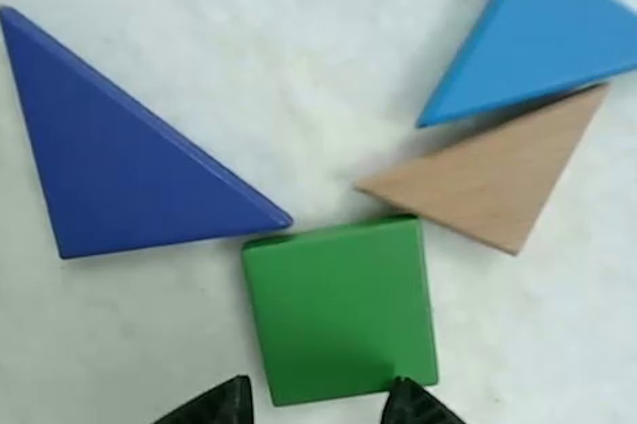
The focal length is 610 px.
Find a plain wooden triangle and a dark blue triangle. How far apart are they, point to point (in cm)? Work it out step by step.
Plain wooden triangle: at (490, 175), depth ≈ 11.2 cm
Dark blue triangle: at (123, 161), depth ≈ 11.6 cm
Gap in the image plane ≈ 6.8 cm
Depth gap = 11.6 - 11.2 = 0.4 cm
Distance = sqrt(gap in the image plane^2 + depth gap^2) = sqrt(6.8^2 + 0.4^2) = 6.8 cm
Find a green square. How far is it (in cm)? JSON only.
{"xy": [340, 304], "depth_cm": 12.2}
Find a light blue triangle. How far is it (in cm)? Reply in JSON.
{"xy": [544, 40], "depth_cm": 10.3}
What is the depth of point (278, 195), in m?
0.125
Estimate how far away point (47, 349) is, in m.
0.139
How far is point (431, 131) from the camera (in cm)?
11.9
